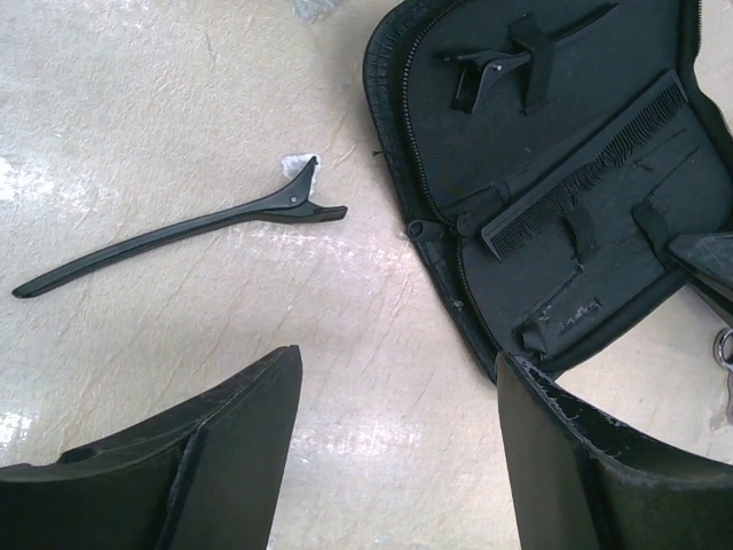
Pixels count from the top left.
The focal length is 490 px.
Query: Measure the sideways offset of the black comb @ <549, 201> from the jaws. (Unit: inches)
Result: Right by 2.9 inches.
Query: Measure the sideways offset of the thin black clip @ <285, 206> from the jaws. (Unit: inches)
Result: Left by 1.8 inches.
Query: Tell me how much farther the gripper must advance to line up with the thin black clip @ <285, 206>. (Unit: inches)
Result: 2.6 inches.
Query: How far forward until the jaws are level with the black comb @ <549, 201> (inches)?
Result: 4.6 inches.
